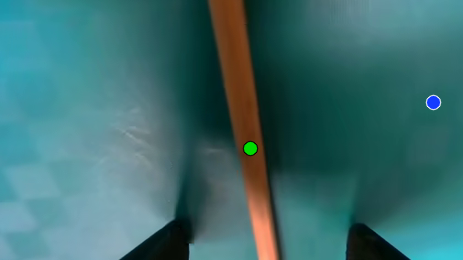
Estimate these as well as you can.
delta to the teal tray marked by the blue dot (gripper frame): right: 45 millimeters, then up: 44 millimeters, then forward: 4 millimeters
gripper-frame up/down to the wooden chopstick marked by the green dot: up: 31 millimeters
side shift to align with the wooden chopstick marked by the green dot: left: 4 millimeters
